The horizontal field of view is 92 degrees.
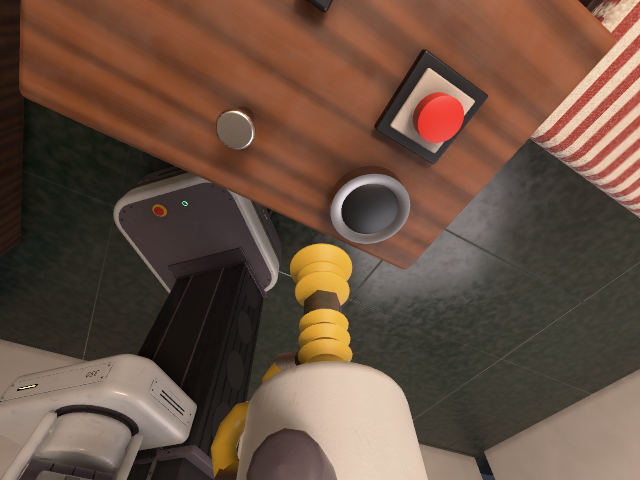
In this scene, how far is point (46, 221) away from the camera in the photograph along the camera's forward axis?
1383 mm

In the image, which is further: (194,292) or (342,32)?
(194,292)

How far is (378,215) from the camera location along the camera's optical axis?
43.3 centimetres

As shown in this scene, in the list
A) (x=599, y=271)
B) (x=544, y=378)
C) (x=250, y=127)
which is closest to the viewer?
(x=250, y=127)

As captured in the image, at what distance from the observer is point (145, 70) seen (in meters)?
0.362

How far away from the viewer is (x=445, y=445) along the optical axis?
2.795m

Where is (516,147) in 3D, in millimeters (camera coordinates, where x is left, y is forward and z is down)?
(-270, 426, -127)

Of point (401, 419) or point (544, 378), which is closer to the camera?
point (401, 419)

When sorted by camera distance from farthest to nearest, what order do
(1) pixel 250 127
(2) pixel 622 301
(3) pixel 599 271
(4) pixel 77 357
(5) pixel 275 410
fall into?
1. (4) pixel 77 357
2. (2) pixel 622 301
3. (3) pixel 599 271
4. (1) pixel 250 127
5. (5) pixel 275 410

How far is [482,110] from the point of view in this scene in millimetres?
397

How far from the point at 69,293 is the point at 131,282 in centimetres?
35.3

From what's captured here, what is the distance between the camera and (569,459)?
2319mm

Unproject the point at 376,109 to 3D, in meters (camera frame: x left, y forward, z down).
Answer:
(-0.072, 0.393, -0.165)

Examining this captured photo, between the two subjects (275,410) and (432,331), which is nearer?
(275,410)

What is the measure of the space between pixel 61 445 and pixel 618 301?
2487 mm

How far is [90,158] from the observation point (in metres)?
1.227

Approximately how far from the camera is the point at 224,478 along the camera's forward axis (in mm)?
69

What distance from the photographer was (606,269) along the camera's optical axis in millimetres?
1634

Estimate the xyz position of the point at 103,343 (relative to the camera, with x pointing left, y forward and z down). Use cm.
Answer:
(130.4, 186.8, 62.3)

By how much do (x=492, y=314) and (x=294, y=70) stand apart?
1.889 meters

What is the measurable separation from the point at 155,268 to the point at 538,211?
66.19 inches

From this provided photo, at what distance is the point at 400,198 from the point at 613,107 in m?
0.662

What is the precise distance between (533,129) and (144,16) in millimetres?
488
